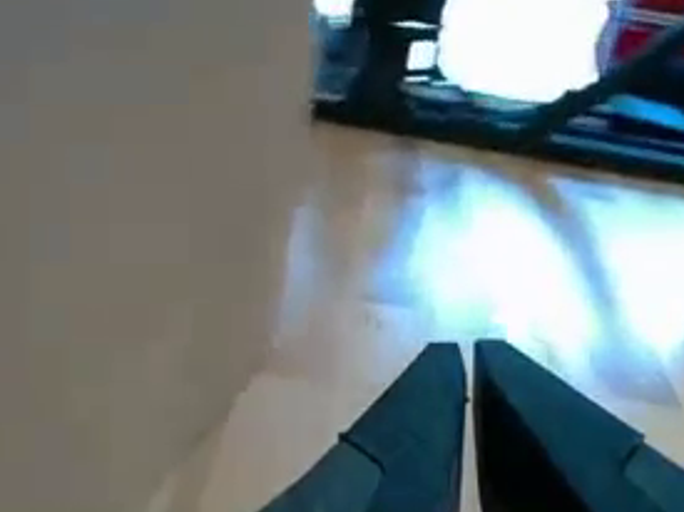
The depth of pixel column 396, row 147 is 659mm.
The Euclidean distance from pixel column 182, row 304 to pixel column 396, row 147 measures 426mm.
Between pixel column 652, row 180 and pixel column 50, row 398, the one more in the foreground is pixel column 50, row 398.
